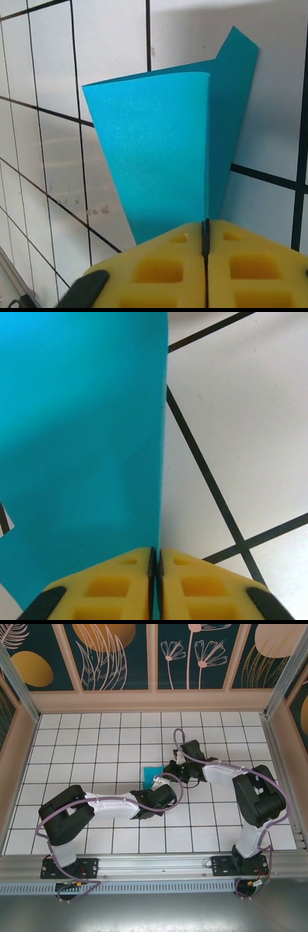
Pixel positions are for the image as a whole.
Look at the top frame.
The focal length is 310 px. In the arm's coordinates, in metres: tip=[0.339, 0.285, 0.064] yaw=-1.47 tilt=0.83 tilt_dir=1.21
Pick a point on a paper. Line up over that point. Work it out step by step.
Paper: pixel (162, 146)
Spot straight below the gripper: (290, 193)
Offset right in the picture ≈ -0.036 m
Offset up in the picture ≈ 0.022 m
Picture right, in the arm's axes = (cos(yaw), sin(yaw)) = (cos(-1.47), sin(-1.47)) = (0.101, -0.995)
Picture up, in the arm's axes = (-sin(yaw), cos(yaw)) = (0.995, 0.101)
Move = offset right × picture right + offset up × picture up = -0.036 × (0.101, -0.995) + 0.022 × (0.995, 0.101) = (0.018, 0.038) m
Target = tip + move = (0.339, 0.285) + (0.018, 0.038) = (0.357, 0.323) m
Distance to move = √(0.018² + 0.038²) = 0.042 m
Lined up to begin with (within 0.02 m)? 0.042 ≥ 0.02, so no
